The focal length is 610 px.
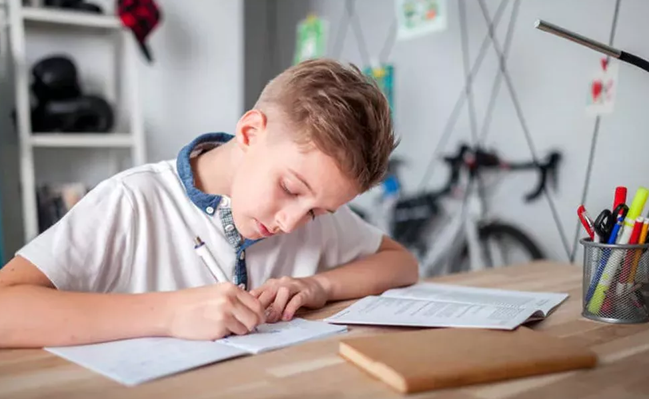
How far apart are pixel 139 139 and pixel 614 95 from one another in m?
1.46

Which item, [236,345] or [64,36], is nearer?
[236,345]

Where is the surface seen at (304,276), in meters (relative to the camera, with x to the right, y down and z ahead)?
(-0.04, 0.14, 1.09)

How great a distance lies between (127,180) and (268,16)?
5.89 ft

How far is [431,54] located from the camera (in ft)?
6.05

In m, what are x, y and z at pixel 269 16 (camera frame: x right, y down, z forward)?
(-0.23, -0.77, 2.55)

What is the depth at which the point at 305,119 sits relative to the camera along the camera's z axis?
0.83m

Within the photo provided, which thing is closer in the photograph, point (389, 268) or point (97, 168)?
point (389, 268)

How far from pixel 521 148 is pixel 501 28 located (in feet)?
1.08

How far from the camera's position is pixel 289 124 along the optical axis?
85 cm

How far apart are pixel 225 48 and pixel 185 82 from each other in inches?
9.0

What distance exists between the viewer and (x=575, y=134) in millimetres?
1473

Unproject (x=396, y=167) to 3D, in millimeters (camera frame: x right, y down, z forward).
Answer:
(238, -106, 2008)

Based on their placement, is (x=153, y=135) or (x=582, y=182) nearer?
(x=582, y=182)

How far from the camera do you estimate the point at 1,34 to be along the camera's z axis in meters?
1.93

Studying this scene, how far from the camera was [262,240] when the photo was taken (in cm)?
105

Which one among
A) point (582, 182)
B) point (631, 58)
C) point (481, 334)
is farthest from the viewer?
point (582, 182)

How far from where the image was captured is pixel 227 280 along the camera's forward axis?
986 millimetres

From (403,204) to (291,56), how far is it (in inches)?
33.8

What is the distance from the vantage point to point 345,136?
811mm

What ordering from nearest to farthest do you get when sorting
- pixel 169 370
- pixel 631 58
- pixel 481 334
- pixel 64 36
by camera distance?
pixel 169 370 → pixel 481 334 → pixel 631 58 → pixel 64 36

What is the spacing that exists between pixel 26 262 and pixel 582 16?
1307mm

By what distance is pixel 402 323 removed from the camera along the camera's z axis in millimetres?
802
